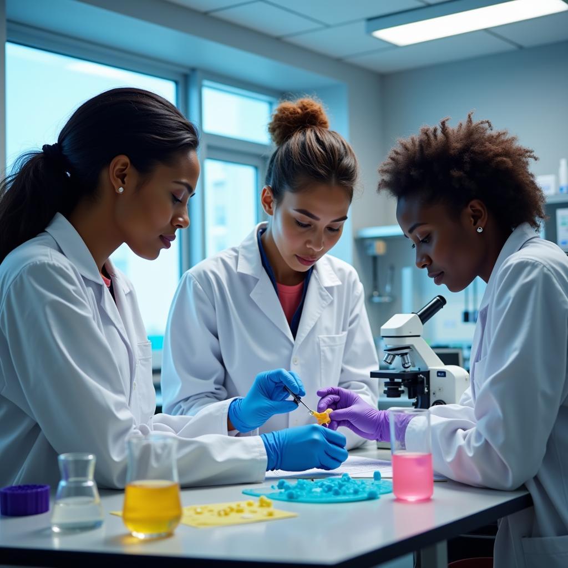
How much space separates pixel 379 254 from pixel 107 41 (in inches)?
89.9

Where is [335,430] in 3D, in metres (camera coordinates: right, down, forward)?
(0.12, 0.36, 1.83)

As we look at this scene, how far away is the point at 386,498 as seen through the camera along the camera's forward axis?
1.37 m

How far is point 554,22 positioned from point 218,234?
92.4 inches

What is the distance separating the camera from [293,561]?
0.98m

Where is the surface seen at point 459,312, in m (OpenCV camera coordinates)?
(1.16, 0.19, 5.00)

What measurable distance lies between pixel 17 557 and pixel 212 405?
80 centimetres

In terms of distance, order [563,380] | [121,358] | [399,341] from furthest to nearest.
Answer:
[399,341]
[121,358]
[563,380]

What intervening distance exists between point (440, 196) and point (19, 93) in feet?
9.09

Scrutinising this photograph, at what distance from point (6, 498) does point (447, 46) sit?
4.19 meters

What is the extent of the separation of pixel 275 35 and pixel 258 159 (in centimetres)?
96

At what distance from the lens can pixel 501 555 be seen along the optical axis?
59.1 inches

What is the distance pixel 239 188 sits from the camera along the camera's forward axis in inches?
201

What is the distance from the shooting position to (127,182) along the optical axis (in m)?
1.65

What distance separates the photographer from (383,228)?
16.4 ft

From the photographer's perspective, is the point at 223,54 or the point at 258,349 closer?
the point at 258,349

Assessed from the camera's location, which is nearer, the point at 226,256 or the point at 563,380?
the point at 563,380

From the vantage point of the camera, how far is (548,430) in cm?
138

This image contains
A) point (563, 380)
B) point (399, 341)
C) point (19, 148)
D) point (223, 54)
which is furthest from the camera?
point (223, 54)

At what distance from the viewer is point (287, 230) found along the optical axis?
2260 millimetres

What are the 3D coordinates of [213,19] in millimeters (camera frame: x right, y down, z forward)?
(-387, -1448, 4137)

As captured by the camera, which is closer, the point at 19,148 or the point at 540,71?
the point at 19,148

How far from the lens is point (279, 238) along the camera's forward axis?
2305 mm
